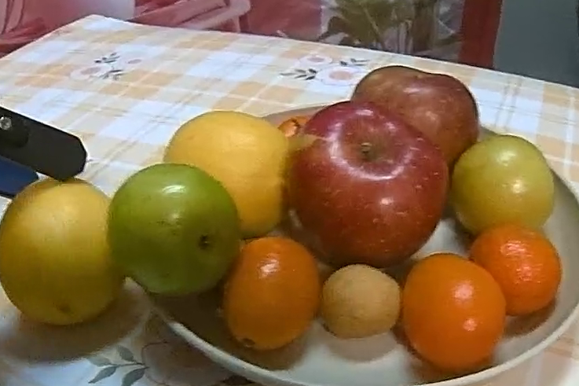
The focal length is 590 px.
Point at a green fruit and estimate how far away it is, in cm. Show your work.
Location: (174, 228)
Endpoints: (108, 230), (240, 230)
Apparent span = 240 - 108 = 132 px
True span ≈ 4.5 cm
Distance from the camera = focal length · true span / apparent span = 590 · 4.5 / 132 = 20.1 cm
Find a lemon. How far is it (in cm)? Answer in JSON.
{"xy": [239, 149], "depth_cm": 23.8}
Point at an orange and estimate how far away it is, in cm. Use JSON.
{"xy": [453, 313], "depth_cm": 18.2}
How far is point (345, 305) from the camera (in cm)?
20.2
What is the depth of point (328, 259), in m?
0.22
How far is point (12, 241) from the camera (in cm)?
22.2
